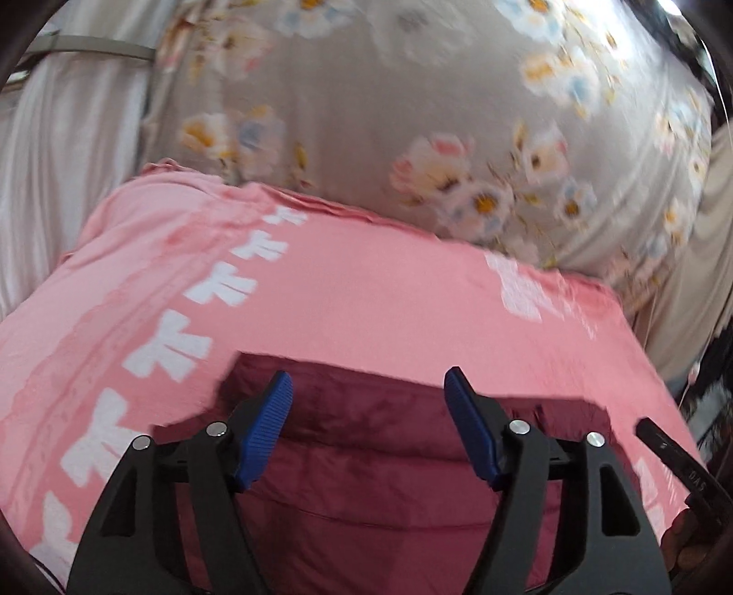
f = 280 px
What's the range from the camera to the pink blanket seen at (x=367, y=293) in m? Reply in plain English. The pink blanket seen at (x=367, y=293) has a depth from the camera of 0.473m.
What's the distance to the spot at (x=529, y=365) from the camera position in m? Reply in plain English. The distance from the camera to the spot at (x=529, y=365) comes out to 0.402m.
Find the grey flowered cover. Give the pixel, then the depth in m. (x=412, y=115), 0.498m
